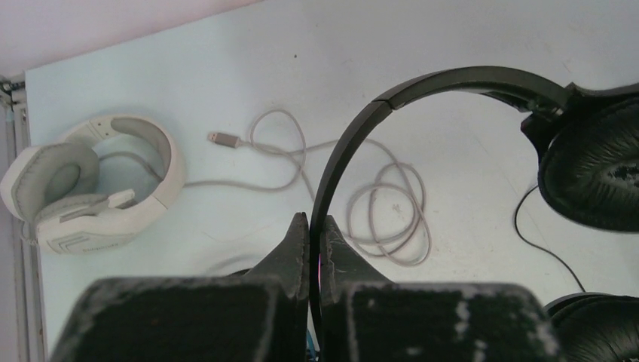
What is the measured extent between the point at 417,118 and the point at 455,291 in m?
0.503

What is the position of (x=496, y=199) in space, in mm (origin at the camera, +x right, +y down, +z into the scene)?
(250, 25, 463)

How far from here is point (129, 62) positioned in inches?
21.56

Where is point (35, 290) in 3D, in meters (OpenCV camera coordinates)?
(-0.402, 0.153, 0.450)

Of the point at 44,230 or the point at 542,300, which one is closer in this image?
the point at 44,230

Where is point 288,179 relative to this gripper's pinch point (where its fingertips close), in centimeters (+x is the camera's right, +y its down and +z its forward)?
(-4.7, -2.0, 32.9)

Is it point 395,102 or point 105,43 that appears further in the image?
point 105,43

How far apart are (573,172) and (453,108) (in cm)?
41.1

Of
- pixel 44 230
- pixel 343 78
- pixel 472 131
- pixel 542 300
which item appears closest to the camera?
pixel 44 230

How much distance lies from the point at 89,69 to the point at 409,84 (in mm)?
626

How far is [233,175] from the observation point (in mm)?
483

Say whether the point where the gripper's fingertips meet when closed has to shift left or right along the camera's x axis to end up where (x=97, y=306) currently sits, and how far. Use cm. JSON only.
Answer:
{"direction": "left", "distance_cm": 2.0}

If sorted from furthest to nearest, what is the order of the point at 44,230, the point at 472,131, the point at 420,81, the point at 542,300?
the point at 472,131 → the point at 542,300 → the point at 44,230 → the point at 420,81

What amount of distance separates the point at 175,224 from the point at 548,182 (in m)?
0.450

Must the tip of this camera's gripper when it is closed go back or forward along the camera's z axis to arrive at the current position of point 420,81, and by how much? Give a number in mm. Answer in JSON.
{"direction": "back", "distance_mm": 37}

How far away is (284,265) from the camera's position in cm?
8.6

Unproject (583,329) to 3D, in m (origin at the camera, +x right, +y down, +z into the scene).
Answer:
(0.105, 0.059, 0.128)

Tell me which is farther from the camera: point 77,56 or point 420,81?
point 77,56

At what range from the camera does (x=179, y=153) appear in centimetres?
45.4

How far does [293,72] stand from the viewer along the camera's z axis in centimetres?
53.5

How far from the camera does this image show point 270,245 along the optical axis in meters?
0.451

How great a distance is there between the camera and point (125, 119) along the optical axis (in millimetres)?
467

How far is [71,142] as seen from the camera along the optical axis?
43.2cm

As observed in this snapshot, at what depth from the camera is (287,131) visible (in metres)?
0.503

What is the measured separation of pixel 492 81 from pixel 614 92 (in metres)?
0.047

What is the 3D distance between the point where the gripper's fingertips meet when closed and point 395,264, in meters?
0.322

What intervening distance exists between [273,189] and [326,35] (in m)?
0.286
